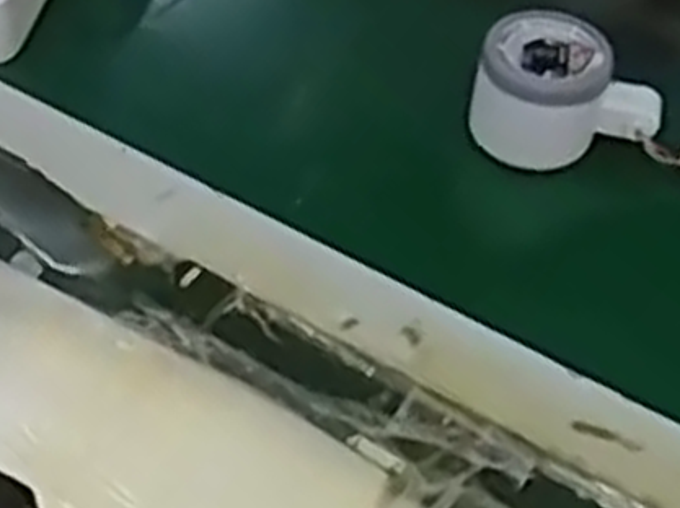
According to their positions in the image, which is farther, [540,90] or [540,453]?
[540,90]

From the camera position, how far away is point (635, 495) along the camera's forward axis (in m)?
0.477

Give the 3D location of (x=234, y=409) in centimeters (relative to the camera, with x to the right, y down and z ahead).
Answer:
(-4.1, 6.0, 48.2)

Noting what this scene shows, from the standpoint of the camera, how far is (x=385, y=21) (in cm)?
135.1

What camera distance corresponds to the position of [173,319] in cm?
51.5

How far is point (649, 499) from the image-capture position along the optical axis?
476 millimetres

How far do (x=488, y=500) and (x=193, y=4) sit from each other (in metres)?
1.010

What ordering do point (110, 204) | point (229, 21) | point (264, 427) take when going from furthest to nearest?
point (229, 21), point (110, 204), point (264, 427)

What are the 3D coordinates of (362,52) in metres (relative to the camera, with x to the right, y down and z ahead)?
(0.024, -0.220, 1.372)

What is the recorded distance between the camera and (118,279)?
525 millimetres

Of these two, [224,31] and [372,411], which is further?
[224,31]

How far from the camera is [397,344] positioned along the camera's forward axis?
1.699 ft

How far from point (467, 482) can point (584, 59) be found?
0.693 feet

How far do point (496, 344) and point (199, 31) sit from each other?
948 mm

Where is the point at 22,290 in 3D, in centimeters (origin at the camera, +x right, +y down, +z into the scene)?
(-13.1, 1.5, 51.3)

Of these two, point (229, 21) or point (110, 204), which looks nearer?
point (110, 204)

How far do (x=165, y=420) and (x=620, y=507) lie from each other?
17.2 centimetres

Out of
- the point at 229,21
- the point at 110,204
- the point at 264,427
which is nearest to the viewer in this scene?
the point at 264,427

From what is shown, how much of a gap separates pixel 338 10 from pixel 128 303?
89.5 centimetres

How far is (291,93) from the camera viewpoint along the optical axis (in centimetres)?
140.3

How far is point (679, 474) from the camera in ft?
1.588

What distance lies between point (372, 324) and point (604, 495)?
0.114 meters

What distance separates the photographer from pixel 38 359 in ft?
1.597
